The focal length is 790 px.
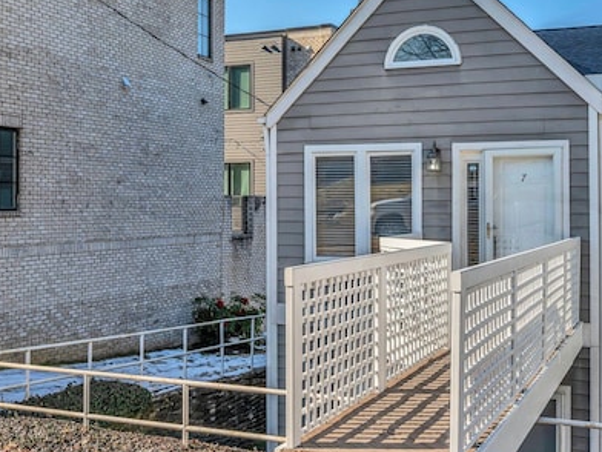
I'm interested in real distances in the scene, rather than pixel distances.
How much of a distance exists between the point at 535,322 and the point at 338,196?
13.9ft

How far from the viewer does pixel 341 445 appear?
17.5ft

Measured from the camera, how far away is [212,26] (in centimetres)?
1897

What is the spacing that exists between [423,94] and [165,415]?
21.0ft

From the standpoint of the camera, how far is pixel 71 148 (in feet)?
47.9

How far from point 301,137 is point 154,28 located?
24.6 feet

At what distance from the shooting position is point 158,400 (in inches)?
484

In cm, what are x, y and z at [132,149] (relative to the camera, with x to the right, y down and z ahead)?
(-344, -156, 1611)

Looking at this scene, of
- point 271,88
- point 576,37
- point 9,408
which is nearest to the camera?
point 9,408

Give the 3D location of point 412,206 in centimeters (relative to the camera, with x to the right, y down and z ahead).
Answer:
(145, -25, 1022)

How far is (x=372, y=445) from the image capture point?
5340 mm

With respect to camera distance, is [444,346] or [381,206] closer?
[444,346]

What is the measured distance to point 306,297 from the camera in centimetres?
536

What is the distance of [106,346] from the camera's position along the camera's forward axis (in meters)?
15.6

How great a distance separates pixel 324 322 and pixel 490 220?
188 inches

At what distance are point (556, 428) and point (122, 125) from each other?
33.8 feet

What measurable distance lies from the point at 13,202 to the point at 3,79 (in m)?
2.07

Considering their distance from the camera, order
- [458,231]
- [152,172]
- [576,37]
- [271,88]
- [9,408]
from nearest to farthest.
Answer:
[9,408]
[458,231]
[576,37]
[152,172]
[271,88]

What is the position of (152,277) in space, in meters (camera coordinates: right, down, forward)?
(-3.14, 1.09, 16.77)

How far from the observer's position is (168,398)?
12557 mm

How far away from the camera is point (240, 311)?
1812 cm

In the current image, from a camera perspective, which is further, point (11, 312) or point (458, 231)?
point (11, 312)
